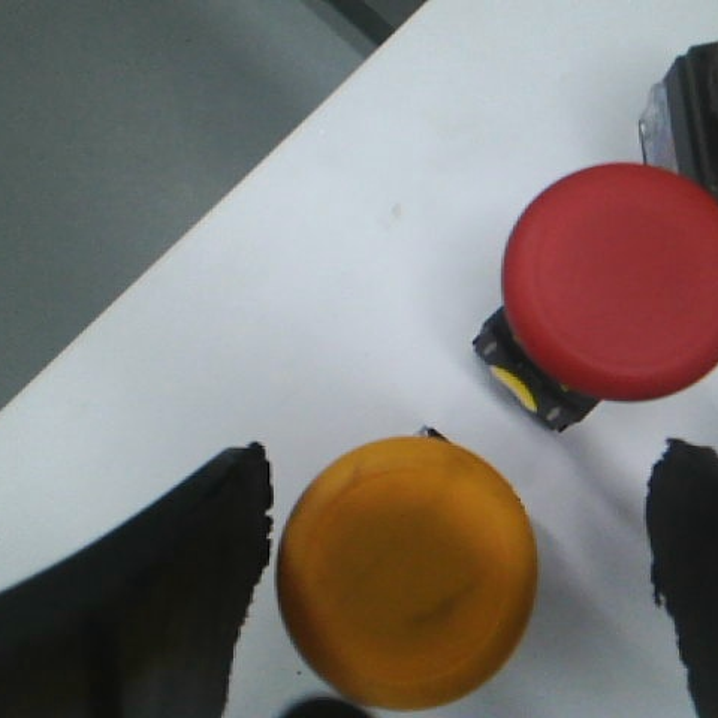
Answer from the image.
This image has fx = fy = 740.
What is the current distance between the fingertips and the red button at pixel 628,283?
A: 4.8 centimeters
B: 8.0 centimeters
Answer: A
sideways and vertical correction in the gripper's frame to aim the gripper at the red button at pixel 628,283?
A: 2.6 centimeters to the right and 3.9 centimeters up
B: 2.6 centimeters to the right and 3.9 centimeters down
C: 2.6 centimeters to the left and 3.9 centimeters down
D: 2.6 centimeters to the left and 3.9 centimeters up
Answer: A
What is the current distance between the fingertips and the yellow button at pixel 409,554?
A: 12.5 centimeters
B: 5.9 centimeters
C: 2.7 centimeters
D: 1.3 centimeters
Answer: D
